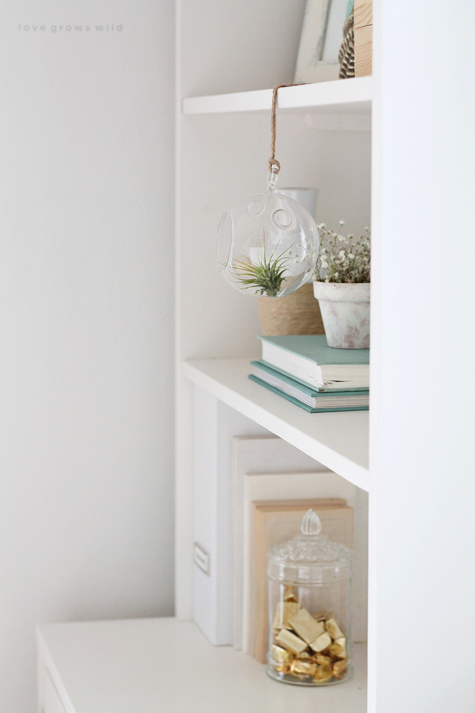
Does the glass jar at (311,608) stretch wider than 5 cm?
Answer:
yes
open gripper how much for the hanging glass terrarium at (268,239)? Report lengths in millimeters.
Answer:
102 mm
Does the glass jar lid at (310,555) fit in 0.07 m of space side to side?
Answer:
no
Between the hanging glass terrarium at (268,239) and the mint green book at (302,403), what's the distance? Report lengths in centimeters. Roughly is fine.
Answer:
18 cm
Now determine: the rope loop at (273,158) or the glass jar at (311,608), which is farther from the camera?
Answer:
the glass jar
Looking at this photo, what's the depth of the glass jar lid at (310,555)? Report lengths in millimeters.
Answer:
1560 mm
